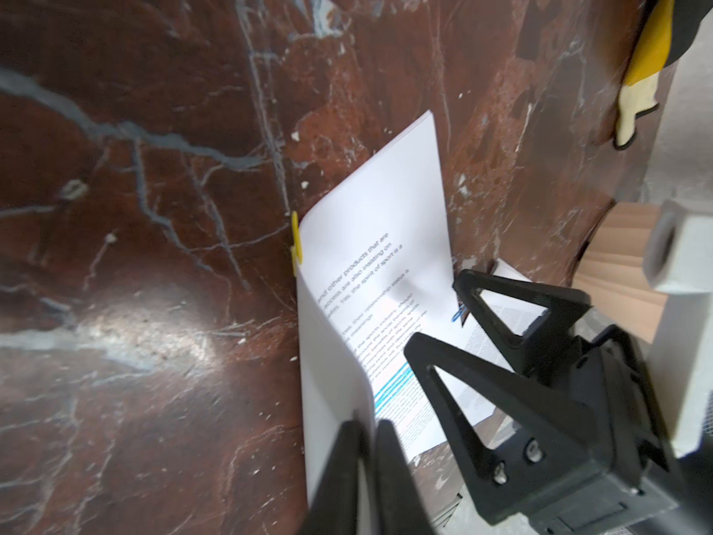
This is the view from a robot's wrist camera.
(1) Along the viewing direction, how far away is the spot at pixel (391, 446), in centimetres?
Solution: Maybe 7.9 centimetres.
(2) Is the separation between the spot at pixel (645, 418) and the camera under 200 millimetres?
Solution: Yes.
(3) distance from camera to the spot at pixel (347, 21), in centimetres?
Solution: Estimated at 9.4 centimetres.
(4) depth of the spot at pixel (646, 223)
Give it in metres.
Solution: It's roughly 0.396 metres from the lens.
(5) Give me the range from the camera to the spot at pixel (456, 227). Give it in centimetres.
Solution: Roughly 18.7 centimetres.
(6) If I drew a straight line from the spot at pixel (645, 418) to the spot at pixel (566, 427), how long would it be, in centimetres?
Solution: Close to 4.4 centimetres.
